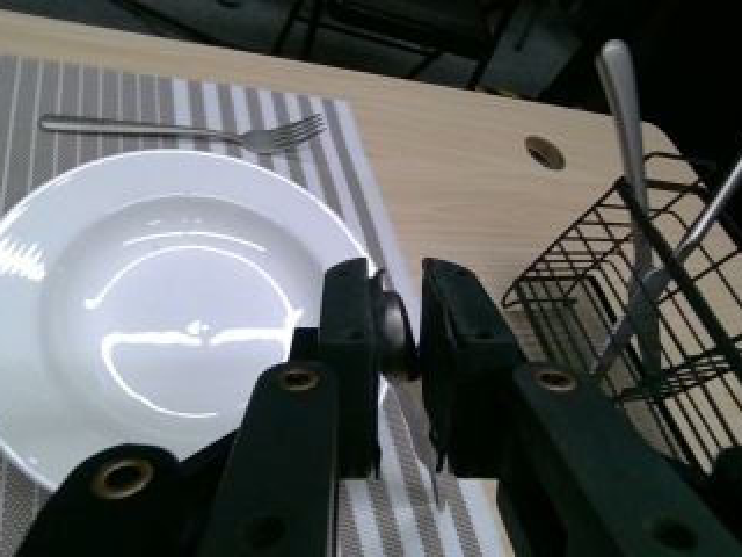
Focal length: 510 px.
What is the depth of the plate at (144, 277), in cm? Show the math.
Real span ≈ 19.9 cm
Edges: (12, 460), (242, 162)
Span in pixels = sqrt((242 - 12)^2 + (460 - 162)^2) = 376 px
Depth = focal length * real span / span in pixels = 510 * 19.9 / 376 = 27.0 cm
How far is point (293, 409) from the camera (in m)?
0.064
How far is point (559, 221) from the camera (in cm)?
46.9
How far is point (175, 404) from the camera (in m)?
0.255
